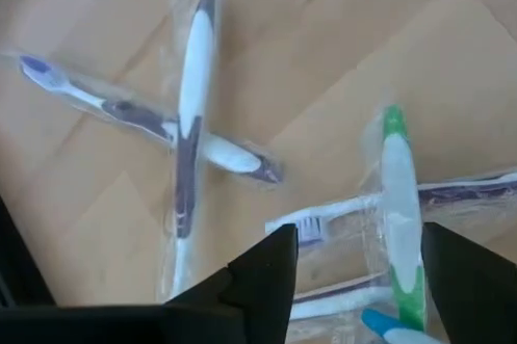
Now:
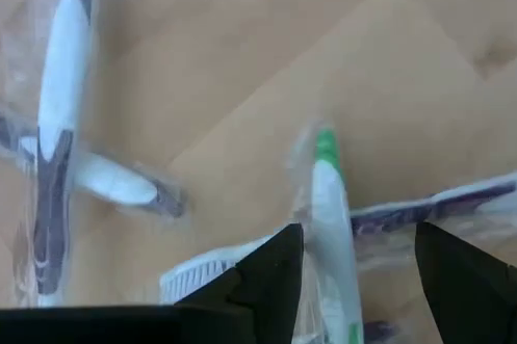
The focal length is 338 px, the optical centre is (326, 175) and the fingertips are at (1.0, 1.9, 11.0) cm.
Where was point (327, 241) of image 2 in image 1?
[397, 202]
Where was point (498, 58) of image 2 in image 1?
out of view
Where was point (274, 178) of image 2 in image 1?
[352, 152]
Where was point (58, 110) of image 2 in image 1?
[192, 102]
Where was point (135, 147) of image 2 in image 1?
[244, 128]
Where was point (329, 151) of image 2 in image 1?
[397, 126]
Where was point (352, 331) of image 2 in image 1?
[417, 275]
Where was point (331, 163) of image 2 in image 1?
[400, 136]
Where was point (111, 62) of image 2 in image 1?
[228, 62]
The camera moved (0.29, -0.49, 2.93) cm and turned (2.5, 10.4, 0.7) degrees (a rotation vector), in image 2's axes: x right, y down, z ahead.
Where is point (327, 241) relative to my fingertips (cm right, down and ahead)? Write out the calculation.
Same point in image 1: (397, 202)
Lens distortion: small
With the camera's turn undone = (397, 202) rotated by (-2.5, -10.4, -0.7) degrees = (335, 216)
Shift in y = 216 - 241 = -25 px
Pixels from centre = 216 - 175 = 41 px
Depth = (focal length * move down - pixels from centre * move ahead) / shift = (338 * (-0.49) - 41 * 2.93) / (-25) = (-165.62 - 120.13) / (-25) = -285.75 / (-25) = 11.4 cm
Right of the camera = (x - centre x) * depth / focal length = (327 - 326) * 11.4 / 338 = 0.0 cm
Down from the camera = (y - centre y) * depth / focal length = (241 - 175) * 11.4 / 338 = 2.2 cm
From the fingertips = (right, down, depth) - fingertips = (0.0, 2.2, 11.4) - (1.0, 1.9, 11.0) = (-1.0, 0.3, 0.4) cm
Is that point where the fingertips would close? yes
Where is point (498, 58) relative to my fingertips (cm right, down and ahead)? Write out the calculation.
Same point in image 1: out of view, so can't triangulate
Estimated depth: about 10.4 cm
Right of the camera = (x - centre x) * depth / focal length = (498 - 326) * 10.4 / 338 = 5.3 cm
Down from the camera = (y - centre y) * depth / focal length = (58 - 175) * 10.4 / 338 = -3.6 cm
From the fingertips = (right, down, depth) - fingertips = (5.3, -3.6, 10.4) - (1.0, 1.9, 11.0) = (4.3, -5.5, -0.6) cm
Is that point where the fingertips would close? no
